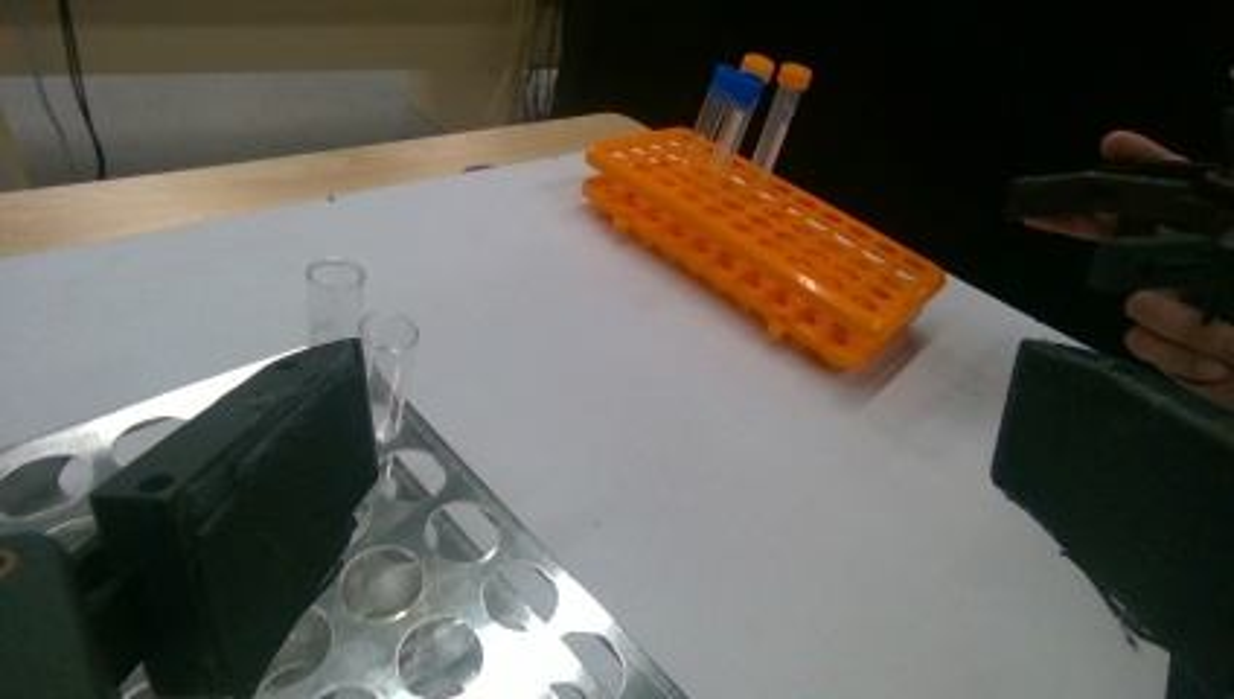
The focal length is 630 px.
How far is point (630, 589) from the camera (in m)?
0.25
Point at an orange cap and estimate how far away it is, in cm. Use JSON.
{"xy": [795, 74], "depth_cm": 42.6}
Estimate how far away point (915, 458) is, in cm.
34.6
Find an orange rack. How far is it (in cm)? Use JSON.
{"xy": [804, 266], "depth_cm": 39.3}
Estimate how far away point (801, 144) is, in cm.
121.6
